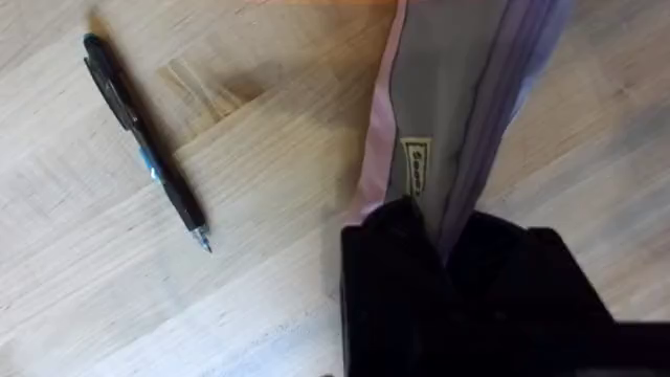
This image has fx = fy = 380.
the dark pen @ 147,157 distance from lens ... 236 mm
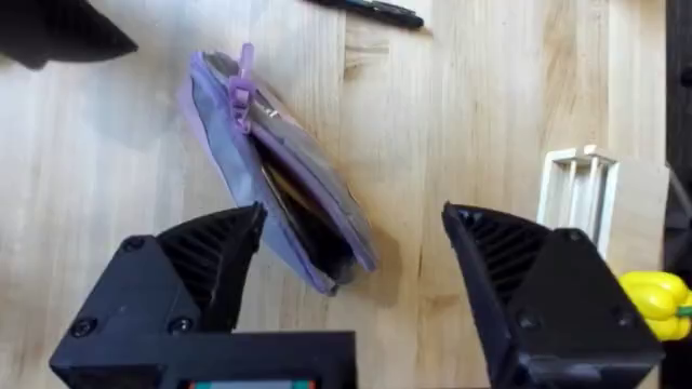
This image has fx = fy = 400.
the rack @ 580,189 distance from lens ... 424 mm
